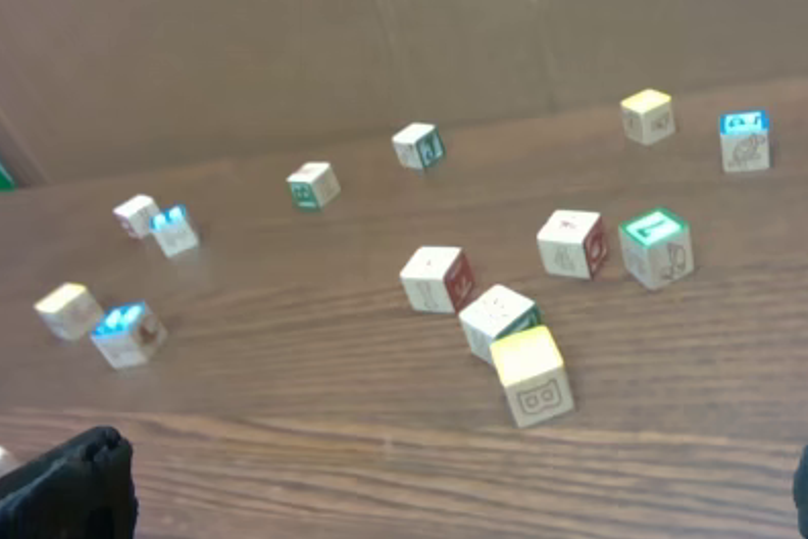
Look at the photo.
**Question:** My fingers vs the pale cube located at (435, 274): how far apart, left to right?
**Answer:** Best guess: 2.9 centimetres left.

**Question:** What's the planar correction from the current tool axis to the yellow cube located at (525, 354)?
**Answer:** To center the yellow cube located at (525, 354) on the tool axis, the gripper moves 1.9 centimetres right and 11.6 centimetres down.

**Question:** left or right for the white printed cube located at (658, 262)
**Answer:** Right, no doubt.

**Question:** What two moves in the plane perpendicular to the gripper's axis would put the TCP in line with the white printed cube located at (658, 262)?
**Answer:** In the end effector's frame, pointing the fingers straight at the white printed cube located at (658, 262) calls for a shift of 9.5 centimetres right and 10.1 centimetres down.

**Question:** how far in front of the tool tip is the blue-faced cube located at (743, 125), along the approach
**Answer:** The blue-faced cube located at (743, 125): 35.5 centimetres.

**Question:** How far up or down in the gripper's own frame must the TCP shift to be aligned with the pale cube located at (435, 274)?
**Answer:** The up/down offset of the pale cube located at (435, 274) from the tool axis, in the gripper's frame, is 12.0 centimetres down.

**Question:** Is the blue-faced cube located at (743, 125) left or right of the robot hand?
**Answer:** Looks like right.

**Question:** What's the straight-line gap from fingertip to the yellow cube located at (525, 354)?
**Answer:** Around 22.1 centimetres to the yellow cube located at (525, 354).

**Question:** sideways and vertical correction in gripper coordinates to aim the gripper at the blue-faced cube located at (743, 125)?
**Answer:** The alignment correction needed for the blue-faced cube located at (743, 125) in the gripper's frame is 17.1 centimetres right and 5.3 centimetres down.

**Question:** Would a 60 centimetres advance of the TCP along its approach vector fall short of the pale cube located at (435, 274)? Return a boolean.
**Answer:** False

